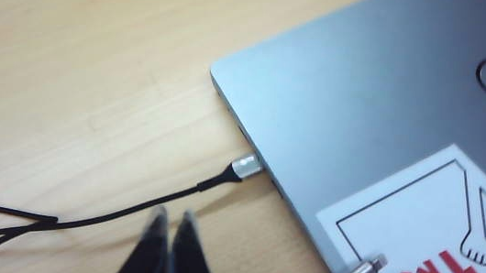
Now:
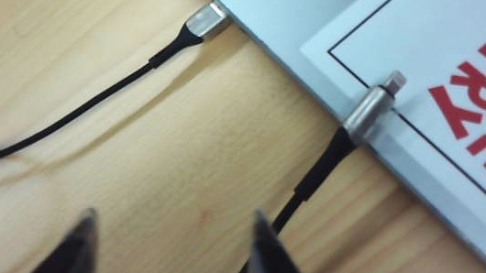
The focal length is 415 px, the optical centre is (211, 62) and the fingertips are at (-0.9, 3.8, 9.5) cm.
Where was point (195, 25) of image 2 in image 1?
[239, 168]
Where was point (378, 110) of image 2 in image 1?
out of view
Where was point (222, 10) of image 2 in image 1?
[261, 162]
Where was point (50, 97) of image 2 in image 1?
[104, 188]
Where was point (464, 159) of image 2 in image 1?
out of view
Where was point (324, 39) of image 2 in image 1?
[334, 212]
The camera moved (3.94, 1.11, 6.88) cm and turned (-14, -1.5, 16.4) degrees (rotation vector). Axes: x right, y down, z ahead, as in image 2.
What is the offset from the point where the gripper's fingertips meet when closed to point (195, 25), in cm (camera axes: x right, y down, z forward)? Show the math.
Same point in image 1: (239, 168)
Lens distortion: small
Without the rotation = (239, 168) rotated by (14, 1.5, -16.4) degrees = (263, 53)
Parallax in x = 263 - 195 = 68 px
Pixels from centre = 263 - 211 = 52 px
Depth = (focal length * move right - pixels from centre * move ahead) / parallax = (415 * 3.94 - 52 * 6.88) / 68 = (1635.1 - 357.76) / 68 = 1277.34 / 68 = 18.8 cm
Right of the camera = (x - centre x) * depth / focal length = (195 - 211) * 18.8 / 415 = -0.7 cm
Down from the camera = (y - centre y) * depth / focal length = (25 - 62) * 18.8 / 415 = -1.7 cm
Offset = (right, down, depth) - fingertips = (-0.7, -1.7, 18.8) - (-0.9, 3.8, 9.5) = (0.2, -5.5, 9.3) cm
If I closed now, would that point be between the fingertips? no
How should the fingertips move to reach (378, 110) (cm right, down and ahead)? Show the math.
Same point in image 1: out of view, so can't triangulate
Estimated depth ~ 13.2 cm
Right of the camera = (x - centre x) * depth / focal length = (378 - 211) * 13.2 / 415 = 5.3 cm
Down from the camera = (y - centre y) * depth / focal length = (110 - 62) * 13.2 / 415 = 1.5 cm
Offset = (right, down, depth) - fingertips = (5.3, 1.5, 13.2) - (-0.9, 3.8, 9.5) = (6.2, -2.3, 3.7) cm
If I closed now, would that point be between the fingertips? no
